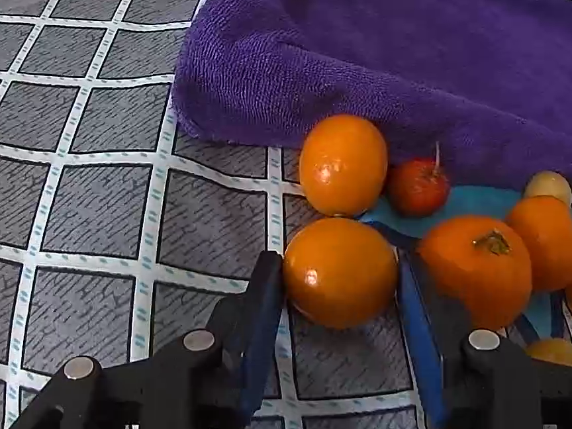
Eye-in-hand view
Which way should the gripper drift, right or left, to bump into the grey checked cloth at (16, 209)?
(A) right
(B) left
(B)
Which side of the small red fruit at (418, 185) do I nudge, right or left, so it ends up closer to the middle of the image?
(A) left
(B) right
(B)
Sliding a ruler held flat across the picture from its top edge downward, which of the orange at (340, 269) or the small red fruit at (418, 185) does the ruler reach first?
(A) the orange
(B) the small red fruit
(B)
